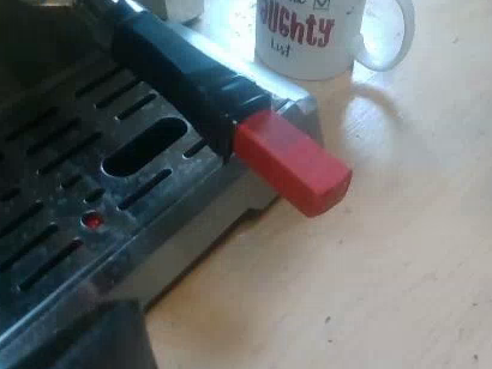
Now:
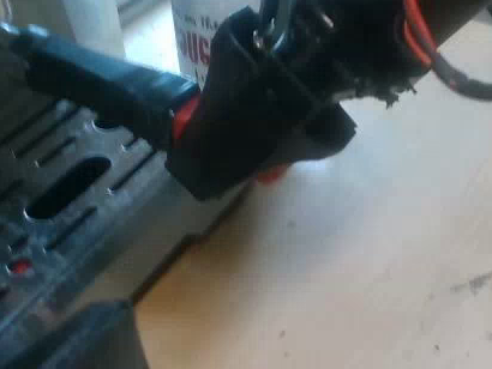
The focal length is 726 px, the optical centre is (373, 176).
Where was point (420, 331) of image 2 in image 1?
[461, 338]
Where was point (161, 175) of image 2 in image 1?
hidden
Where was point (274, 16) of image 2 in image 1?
moved
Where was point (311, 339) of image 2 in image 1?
[355, 330]
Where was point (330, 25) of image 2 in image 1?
moved
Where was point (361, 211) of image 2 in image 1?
[416, 207]
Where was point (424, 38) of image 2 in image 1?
moved
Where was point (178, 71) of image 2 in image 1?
[251, 35]
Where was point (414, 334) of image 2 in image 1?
[455, 341]
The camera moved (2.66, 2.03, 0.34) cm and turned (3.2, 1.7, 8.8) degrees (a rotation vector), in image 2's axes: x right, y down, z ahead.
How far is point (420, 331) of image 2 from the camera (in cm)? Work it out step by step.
In image 1: (461, 338)
Lens distortion: small
With the camera's turn undone = (461, 338) rotated by (-3.2, -1.7, -8.8) degrees = (467, 366)
Shift in x = 467 - 420 = 47 px
Pixels from centre = 467 - 373 = 94 px
Depth = (focal length * move right - pixels from centre * move ahead) / shift = (726 * 2.66 - 94 * 0.34) / 47 = (1931.16 - 31.96) / 47 = 1899.2 / 47 = 40.4 cm
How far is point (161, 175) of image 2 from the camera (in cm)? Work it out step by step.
In image 1: hidden, so can't triangulate
Estimated depth: about 40.5 cm
